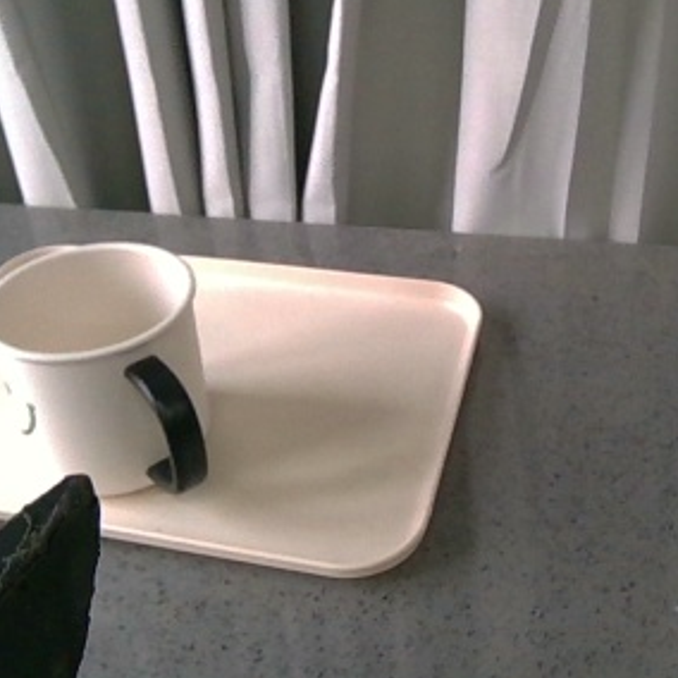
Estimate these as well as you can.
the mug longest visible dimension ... 118 millimetres
